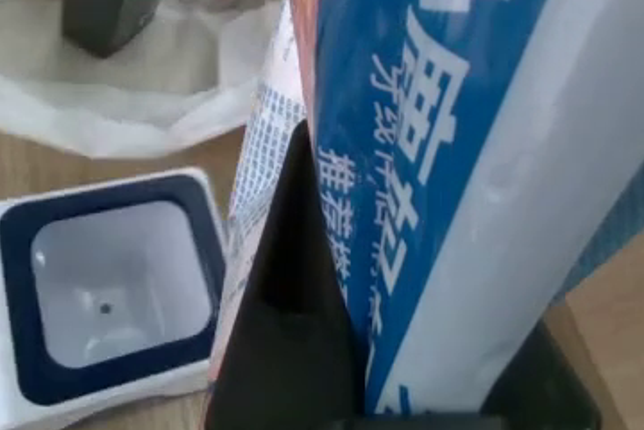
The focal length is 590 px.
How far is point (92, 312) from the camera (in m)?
0.24
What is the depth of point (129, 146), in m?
0.28
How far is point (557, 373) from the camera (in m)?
0.07
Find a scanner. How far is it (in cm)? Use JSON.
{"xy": [102, 294], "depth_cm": 24.6}
